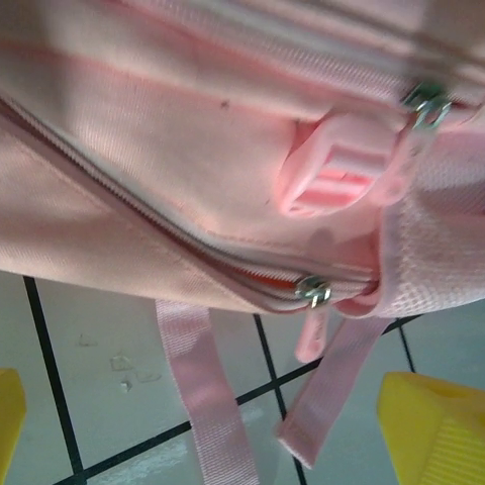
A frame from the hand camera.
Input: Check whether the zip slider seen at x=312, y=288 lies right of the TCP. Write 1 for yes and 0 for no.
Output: 1
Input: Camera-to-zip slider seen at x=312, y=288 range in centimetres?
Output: 14.8 cm
